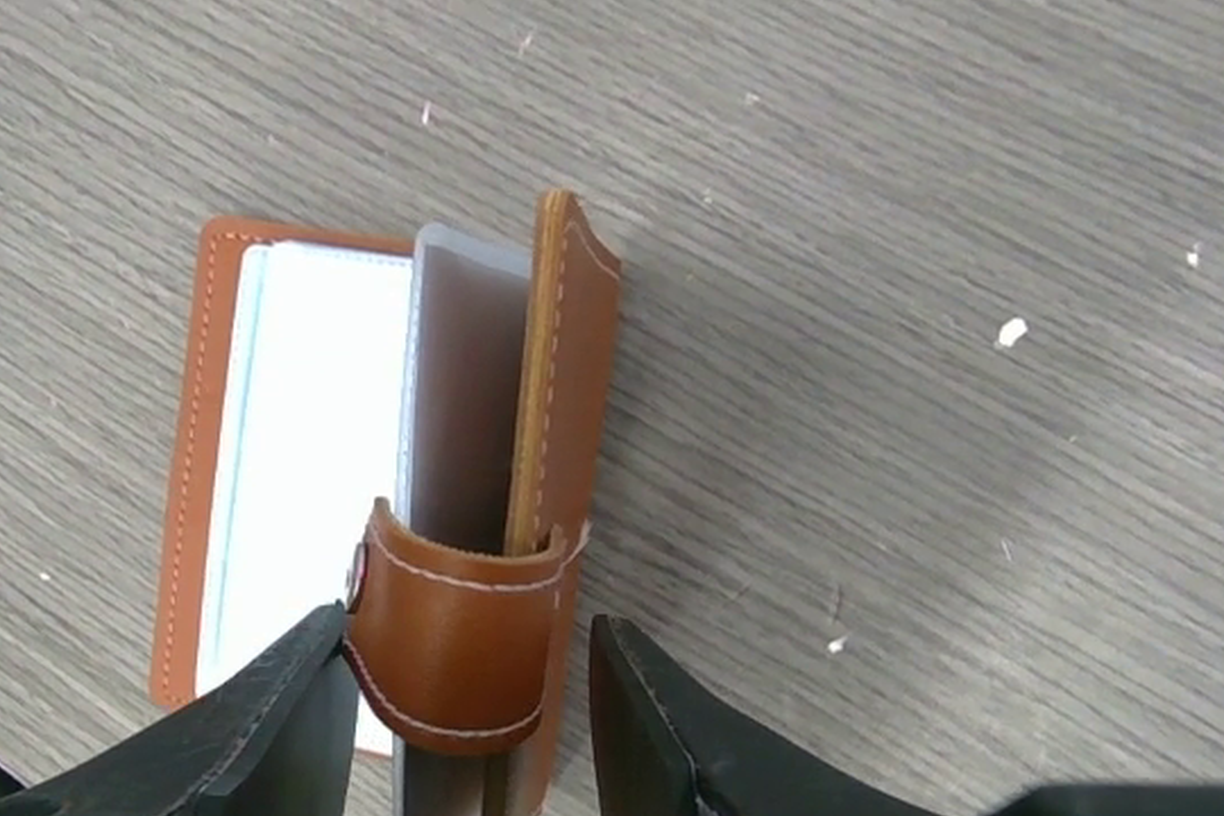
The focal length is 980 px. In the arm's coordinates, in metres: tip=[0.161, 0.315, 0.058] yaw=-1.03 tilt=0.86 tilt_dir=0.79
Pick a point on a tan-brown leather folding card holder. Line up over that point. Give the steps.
Tan-brown leather folding card holder: pixel (420, 502)
Going straight down, the gripper lands at: (463, 638)
Offset right in the picture ~ 0.000 m
Offset up in the picture ~ 0.021 m
Picture right, in the arm's axes = (cos(yaw), sin(yaw)) = (cos(-1.03), sin(-1.03)) = (0.515, -0.857)
Picture up, in the arm's axes = (-sin(yaw), cos(yaw)) = (0.857, 0.515)
Move = offset right * picture right + offset up * picture up = 0.000 * (0.515, -0.857) + 0.021 * (0.857, 0.515) = (0.018, 0.011) m
Goal = tip + move = (0.161, 0.315) + (0.018, 0.011) = (0.179, 0.326) m
Length of the move = sqrt(0.018**2 + 0.011**2) = 0.021 m
Lined up before moving (within 0.02 m)? 0.021 >= 0.02, so no
